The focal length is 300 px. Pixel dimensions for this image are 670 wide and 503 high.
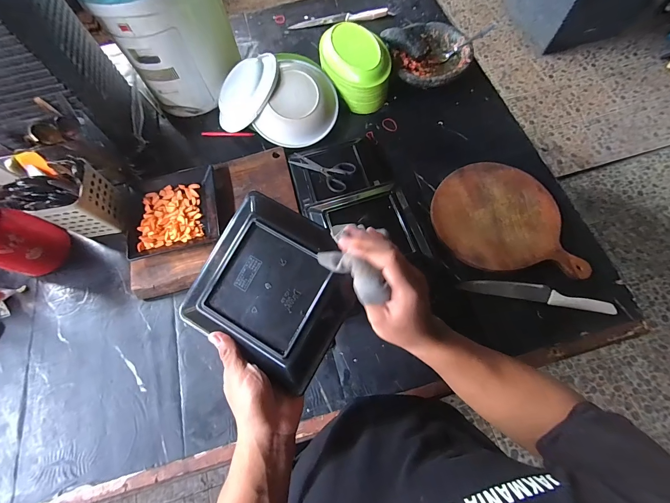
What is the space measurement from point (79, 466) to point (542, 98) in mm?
2491

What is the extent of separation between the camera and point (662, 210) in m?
1.50

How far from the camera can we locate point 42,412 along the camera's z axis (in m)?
0.57

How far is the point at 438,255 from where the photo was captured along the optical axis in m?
0.66

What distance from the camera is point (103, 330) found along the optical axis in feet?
2.02

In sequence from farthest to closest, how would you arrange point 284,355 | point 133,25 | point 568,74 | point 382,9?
point 568,74 → point 382,9 → point 133,25 → point 284,355

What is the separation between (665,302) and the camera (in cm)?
136.2

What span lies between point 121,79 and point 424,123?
2.688ft

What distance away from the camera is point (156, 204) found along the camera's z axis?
673 mm

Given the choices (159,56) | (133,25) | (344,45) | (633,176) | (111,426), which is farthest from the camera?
(633,176)

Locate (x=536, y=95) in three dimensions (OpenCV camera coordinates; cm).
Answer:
(121.7, -94.0, 182.1)

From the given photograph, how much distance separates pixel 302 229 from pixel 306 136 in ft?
1.38

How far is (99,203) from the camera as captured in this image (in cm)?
63.4

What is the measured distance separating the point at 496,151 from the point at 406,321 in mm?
591

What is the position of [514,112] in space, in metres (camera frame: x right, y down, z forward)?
(1.077, -0.833, 1.809)

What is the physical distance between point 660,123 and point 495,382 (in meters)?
2.28

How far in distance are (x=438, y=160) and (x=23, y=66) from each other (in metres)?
0.85

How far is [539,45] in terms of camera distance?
1.95 metres

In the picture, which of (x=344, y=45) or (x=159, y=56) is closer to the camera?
(x=159, y=56)

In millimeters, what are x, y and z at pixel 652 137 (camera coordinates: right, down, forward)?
(1741, -627, 1656)

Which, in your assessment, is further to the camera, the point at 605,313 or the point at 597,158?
the point at 597,158

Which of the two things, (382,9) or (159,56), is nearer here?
(159,56)

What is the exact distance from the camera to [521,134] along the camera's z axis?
0.73 m
